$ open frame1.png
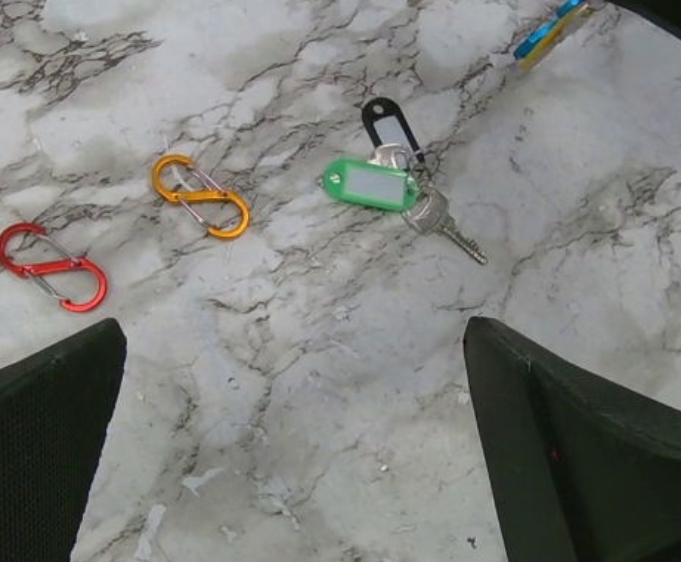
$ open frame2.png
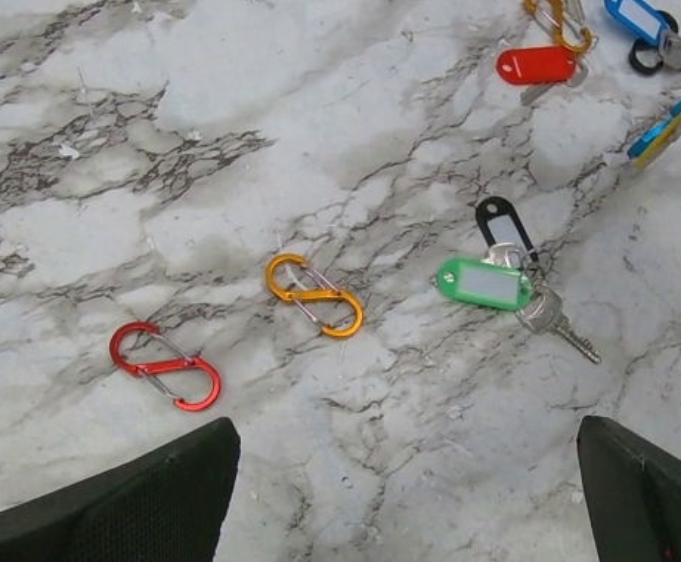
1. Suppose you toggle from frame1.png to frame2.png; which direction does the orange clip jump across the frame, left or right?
right
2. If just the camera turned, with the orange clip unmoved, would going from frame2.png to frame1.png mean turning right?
yes
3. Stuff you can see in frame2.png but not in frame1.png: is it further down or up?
up
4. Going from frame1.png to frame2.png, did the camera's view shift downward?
no
